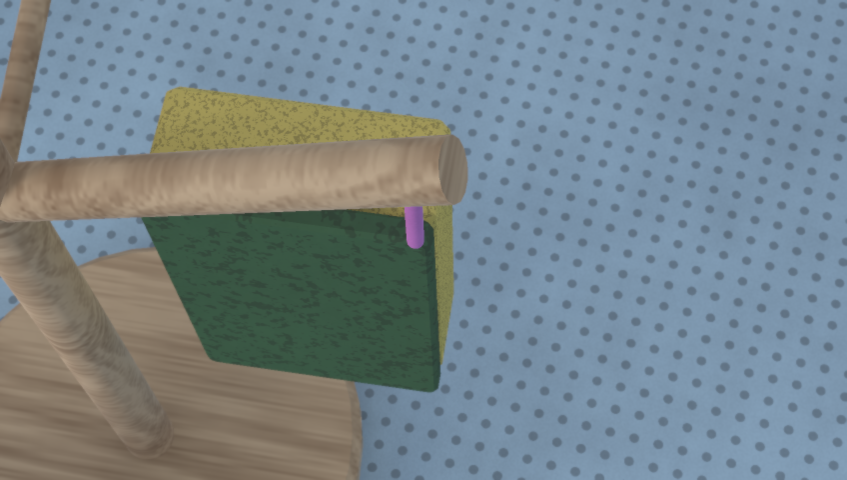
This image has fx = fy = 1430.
Q1. Report the point-to-point distance between the point at [342, 259] and the sponge at pixel [307, 263]. Tell me briefly.
A1. roughly 0.010 m

Q2. Report the point-to-point distance between the point at [256, 271] and the point at [512, 381]. Tell me briefly.
A2. roughly 0.195 m

Q3. Report the point-to-point distance between the point at [190, 210] and the point at [98, 420]. Tell me briefly.
A3. roughly 0.217 m

Q4. Report the point-to-point distance between the point at [183, 165] and the point at [241, 460]. Tell me briefly.
A4. roughly 0.212 m

Q5. Given the point at [342, 259] and the point at [512, 381], return the one closer to the camera. Tell me briefly.
A5. The point at [342, 259], it seems.

Q6. Let me know the depth of the sponge at pixel [307, 263]. Answer in a sentence.
A6. The sponge at pixel [307, 263] sits about 0.315 m away.

Q7. How far away does the point at [190, 210] sit from the point where this was shot? Tell me briefly.
A7. Looks like 0.287 m.

Q8. Guess how far the point at [183, 165] is from the lens. Tell me briefly.
A8. 0.285 m or so.

